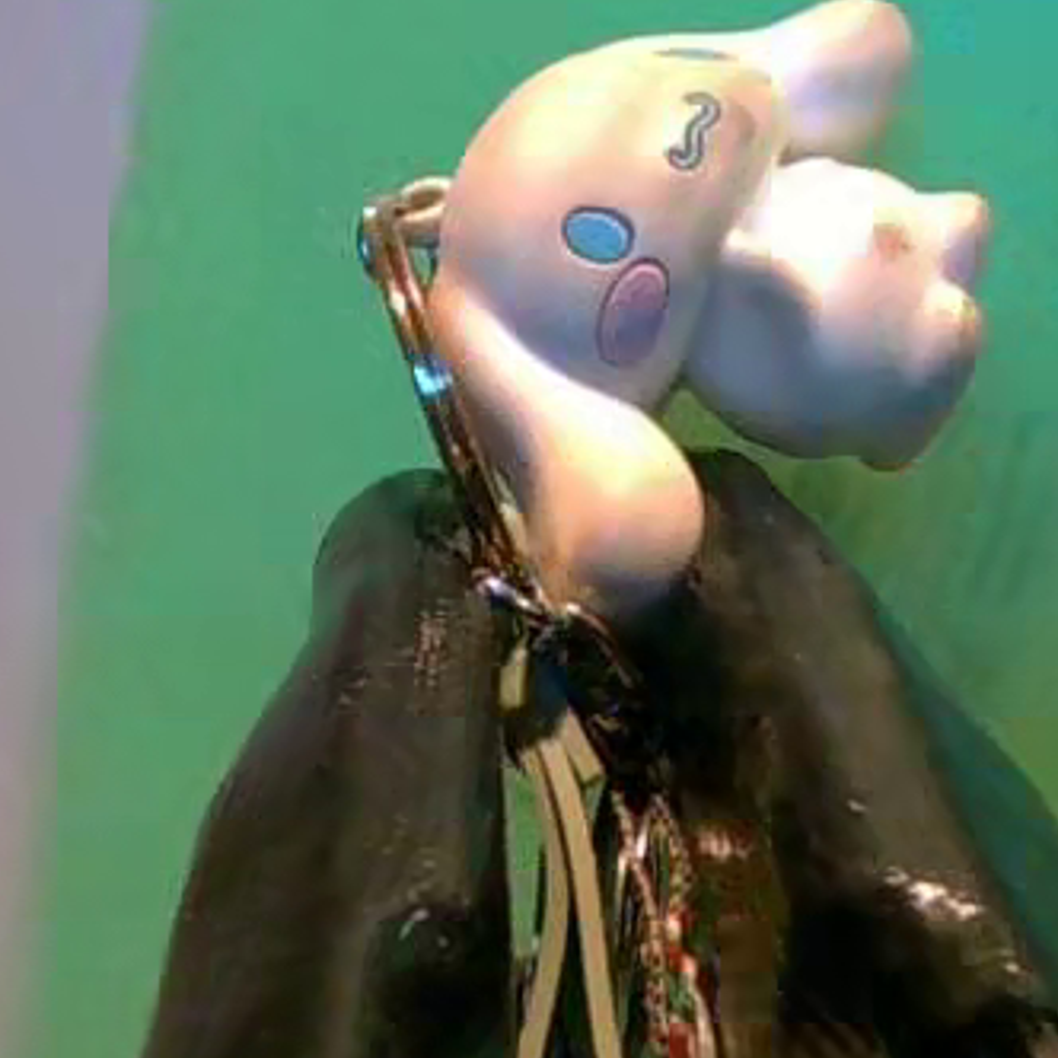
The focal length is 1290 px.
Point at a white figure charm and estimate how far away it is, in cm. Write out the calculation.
Pixel: (661, 224)
Endpoints: (612, 46), (788, 450)
Span in pixels = √((788 - 612)² + (450 - 46)²) = 441 px
True span ≈ 3.2 cm
Distance from the camera = focal length × true span / span in pixels = 1290 × 3.2 / 441 = 9.4 cm
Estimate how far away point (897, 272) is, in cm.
9.1
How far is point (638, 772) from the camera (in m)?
0.082
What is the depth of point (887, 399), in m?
0.091
